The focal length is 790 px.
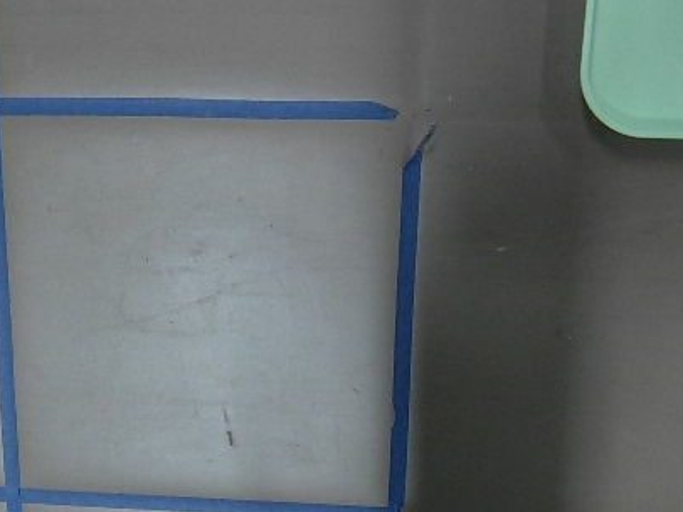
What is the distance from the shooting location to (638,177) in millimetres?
435

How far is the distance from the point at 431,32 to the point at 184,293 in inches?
7.92

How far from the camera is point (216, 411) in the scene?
47.0 cm

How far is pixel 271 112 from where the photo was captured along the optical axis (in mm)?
440

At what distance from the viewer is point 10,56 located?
1.452 ft

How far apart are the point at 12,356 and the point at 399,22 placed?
0.299m

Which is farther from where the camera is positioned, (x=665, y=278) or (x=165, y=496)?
(x=165, y=496)

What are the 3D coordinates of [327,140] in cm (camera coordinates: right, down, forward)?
(-0.8, -6.4, 44.1)

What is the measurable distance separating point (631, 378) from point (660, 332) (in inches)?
1.20

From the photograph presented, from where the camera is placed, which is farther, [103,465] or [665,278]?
[103,465]

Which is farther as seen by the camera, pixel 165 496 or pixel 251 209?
pixel 165 496

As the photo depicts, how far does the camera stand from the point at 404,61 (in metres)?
0.432

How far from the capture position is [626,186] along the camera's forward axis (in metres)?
0.436

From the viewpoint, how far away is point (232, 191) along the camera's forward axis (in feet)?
1.468

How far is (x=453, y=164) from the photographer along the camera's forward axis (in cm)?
43.9

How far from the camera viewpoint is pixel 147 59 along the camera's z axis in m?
0.439

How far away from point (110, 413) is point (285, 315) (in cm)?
12.6

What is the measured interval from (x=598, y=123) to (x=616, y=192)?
0.039 m

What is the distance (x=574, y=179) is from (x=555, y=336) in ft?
0.292

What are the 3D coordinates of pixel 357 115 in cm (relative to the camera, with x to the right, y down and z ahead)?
(0.9, -7.7, 43.7)

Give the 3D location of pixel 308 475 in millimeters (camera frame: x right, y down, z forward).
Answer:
(-20, 134, 473)
